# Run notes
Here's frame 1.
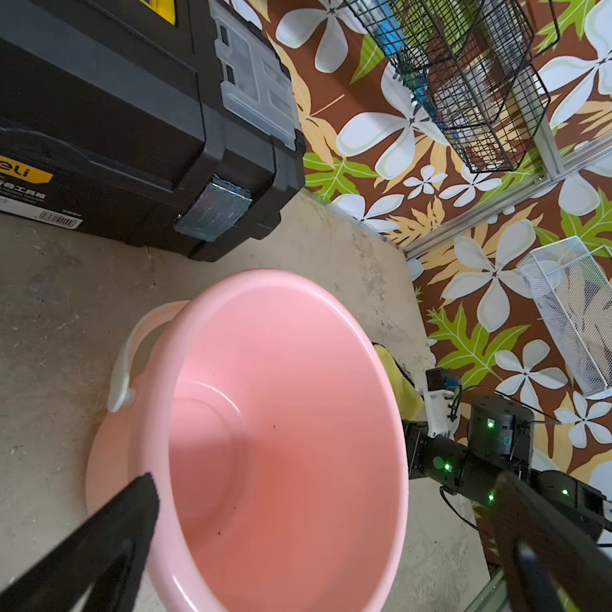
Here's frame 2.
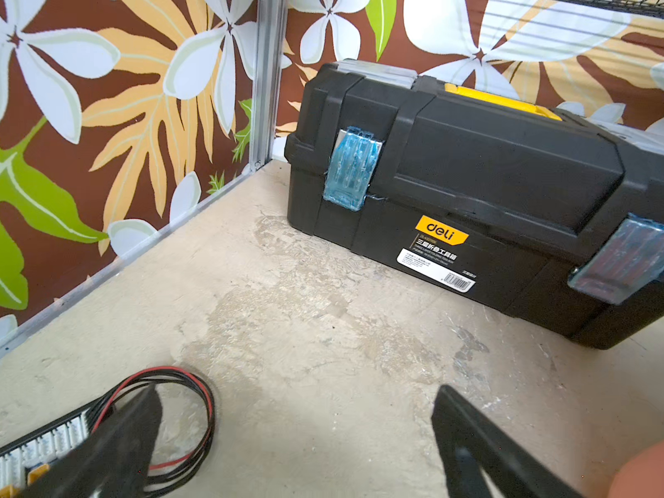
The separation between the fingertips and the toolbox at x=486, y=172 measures 0.260m.
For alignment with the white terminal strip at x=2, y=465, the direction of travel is left.
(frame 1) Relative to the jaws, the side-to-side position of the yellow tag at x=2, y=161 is 0.230m to the left.
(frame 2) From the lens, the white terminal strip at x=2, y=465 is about 0.151m away.
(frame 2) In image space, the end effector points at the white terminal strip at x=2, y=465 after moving down.
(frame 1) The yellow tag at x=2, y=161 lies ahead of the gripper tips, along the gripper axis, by 0.195m.
